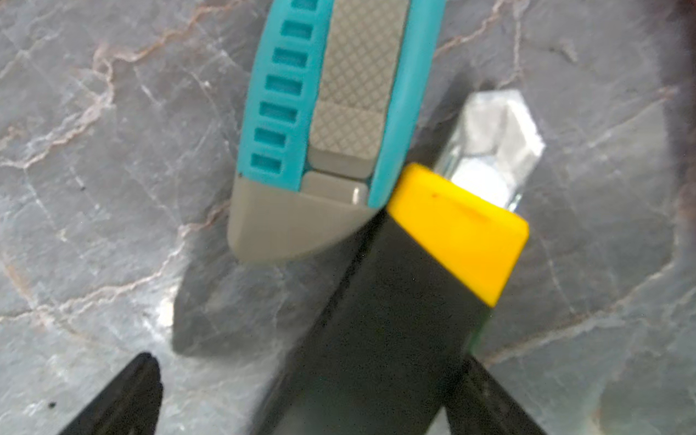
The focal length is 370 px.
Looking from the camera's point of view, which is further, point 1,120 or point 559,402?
point 559,402

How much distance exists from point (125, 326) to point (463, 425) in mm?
89

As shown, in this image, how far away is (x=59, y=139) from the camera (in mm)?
82

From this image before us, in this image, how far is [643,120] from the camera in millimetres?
89

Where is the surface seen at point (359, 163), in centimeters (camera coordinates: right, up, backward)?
(0.2, 1.0, -7.2)

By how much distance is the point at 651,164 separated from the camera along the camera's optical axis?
9.3 centimetres

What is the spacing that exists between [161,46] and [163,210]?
38 mm

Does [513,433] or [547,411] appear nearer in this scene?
[513,433]

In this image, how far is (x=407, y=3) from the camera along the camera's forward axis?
0.214 ft

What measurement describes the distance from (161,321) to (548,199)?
0.102 m

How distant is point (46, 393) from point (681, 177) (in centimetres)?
17.4

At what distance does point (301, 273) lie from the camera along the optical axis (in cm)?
9.8

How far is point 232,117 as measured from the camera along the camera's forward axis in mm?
84

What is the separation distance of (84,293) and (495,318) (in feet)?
0.358

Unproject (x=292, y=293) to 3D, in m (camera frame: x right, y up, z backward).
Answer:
(-0.015, -0.018, -0.099)

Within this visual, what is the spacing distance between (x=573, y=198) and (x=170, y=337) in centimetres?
10.7

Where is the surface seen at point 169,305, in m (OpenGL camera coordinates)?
(-0.049, -0.022, -0.099)

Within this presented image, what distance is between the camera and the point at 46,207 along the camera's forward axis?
0.288ft

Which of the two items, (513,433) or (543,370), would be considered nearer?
(513,433)

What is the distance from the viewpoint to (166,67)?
0.079m

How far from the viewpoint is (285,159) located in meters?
0.071
